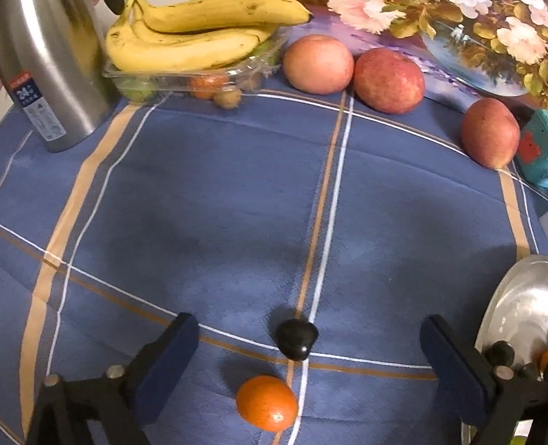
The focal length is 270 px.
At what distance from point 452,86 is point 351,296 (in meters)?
0.289

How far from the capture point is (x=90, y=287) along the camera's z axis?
16.8 centimetres

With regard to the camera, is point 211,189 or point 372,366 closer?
point 372,366

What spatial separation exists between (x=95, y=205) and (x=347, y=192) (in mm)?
217

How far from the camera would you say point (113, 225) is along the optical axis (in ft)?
0.622

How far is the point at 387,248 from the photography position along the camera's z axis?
0.184m

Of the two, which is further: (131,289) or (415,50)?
(415,50)

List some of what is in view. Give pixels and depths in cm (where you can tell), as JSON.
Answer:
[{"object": "steel kettle", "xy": [47, 61]}, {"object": "small dark fruit", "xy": [297, 338], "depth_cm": 14.3}, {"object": "orange", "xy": [266, 402], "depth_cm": 11.7}]

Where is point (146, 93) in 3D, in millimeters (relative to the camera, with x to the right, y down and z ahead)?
(-137, -134, 231)

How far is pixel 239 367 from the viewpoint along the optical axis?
150 mm

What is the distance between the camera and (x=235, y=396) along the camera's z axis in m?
0.128

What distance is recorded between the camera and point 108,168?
21.3 centimetres

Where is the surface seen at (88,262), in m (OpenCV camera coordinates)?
(-0.152, 0.029, 0.176)

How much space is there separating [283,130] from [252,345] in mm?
178

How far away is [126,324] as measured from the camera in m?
0.159

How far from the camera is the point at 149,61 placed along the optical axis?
0.635 feet

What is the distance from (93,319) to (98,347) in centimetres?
2.1

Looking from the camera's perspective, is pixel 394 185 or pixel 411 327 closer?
pixel 411 327
